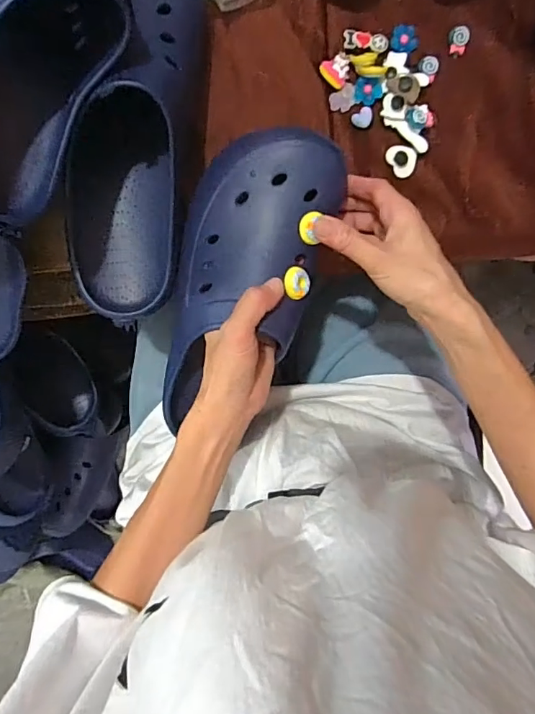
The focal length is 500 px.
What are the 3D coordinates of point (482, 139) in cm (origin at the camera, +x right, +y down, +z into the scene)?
(19.8, -20.2, 45.6)

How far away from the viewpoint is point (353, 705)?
0.675ft

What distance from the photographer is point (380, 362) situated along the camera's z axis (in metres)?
0.584

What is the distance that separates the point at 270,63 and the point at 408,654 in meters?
0.454

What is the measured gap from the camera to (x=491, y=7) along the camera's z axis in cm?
44.8

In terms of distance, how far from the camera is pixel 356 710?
0.667ft

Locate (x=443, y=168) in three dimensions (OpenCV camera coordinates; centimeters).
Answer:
(16.1, -17.4, 45.5)

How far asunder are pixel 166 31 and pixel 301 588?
15.70 inches

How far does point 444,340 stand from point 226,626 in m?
0.247

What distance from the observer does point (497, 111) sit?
455 millimetres

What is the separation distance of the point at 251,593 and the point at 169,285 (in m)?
0.247

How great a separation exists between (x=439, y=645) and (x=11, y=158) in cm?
37.1

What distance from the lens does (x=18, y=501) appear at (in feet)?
2.018

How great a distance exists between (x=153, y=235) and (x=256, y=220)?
0.098 metres

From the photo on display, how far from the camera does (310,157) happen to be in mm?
371

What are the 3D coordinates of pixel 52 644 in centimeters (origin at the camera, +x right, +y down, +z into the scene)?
(-13.1, 17.2, 30.9)

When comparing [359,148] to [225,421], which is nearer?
[225,421]

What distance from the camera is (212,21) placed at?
0.432 meters

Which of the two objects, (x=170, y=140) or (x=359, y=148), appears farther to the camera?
(x=359, y=148)

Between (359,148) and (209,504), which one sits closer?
(209,504)

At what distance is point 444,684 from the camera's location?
213mm

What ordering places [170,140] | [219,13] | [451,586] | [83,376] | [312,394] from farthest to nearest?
1. [83,376]
2. [312,394]
3. [219,13]
4. [170,140]
5. [451,586]

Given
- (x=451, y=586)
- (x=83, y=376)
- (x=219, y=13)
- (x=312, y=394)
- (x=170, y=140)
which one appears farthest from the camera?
(x=83, y=376)
